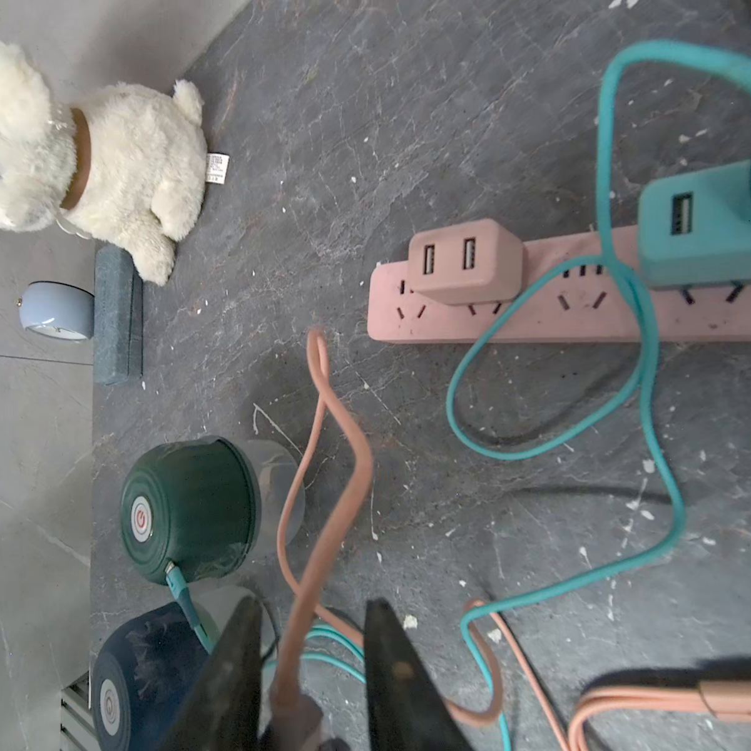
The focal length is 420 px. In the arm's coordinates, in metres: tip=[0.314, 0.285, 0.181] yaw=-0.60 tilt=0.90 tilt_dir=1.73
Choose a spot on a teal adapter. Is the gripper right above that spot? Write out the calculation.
Teal adapter: at (729, 223)
Spot straight below the gripper: (319, 616)
Error right in the picture ≈ 0.080 m
Error up in the picture ≈ 0.097 m
Picture right, in the arm's axes = (cos(yaw), sin(yaw)) = (cos(-0.60), sin(-0.60)) = (0.825, -0.565)
Picture up, in the arm's axes = (-sin(yaw), cos(yaw)) = (0.565, 0.825)
Move = error right · picture right + error up · picture up = 0.080 · (0.825, -0.565) + 0.097 · (0.565, 0.825) = (0.121, 0.035) m
New position = tip + move = (0.314, 0.285) + (0.121, 0.035) = (0.435, 0.320) m
Distance to move = √(0.121² + 0.035²) = 0.126 m
Lined up (within 0.02 m)? 0.126 ≥ 0.02, so no
